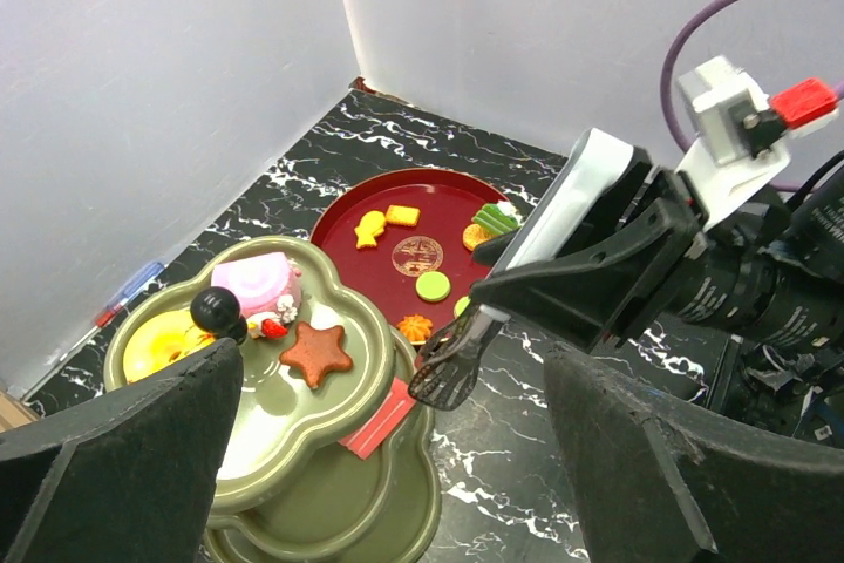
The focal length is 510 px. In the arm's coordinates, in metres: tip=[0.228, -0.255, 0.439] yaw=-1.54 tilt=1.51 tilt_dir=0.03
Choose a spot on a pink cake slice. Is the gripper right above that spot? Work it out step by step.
Pink cake slice: at (257, 278)
Where the gripper would land: (426, 559)
Gap right in the picture: about -0.107 m
Gap up in the picture: about 0.141 m
Picture right, in the arm's axes = (cos(yaw), sin(yaw)) = (cos(-1.54), sin(-1.54)) = (0.031, -1.000)
Picture up, in the arm's axes = (-sin(yaw), cos(yaw)) = (1.000, 0.031)
Move = gap right * picture right + gap up * picture up = -0.107 * (0.031, -1.000) + 0.141 * (1.000, 0.031) = (0.138, 0.111) m
New position = tip + move = (0.228, -0.255) + (0.138, 0.111) = (0.366, -0.144) m
Length of the move = sqrt(0.138^2 + 0.111^2) = 0.177 m
Lined up (within 0.02 m)? 0.177 >= 0.02, so no
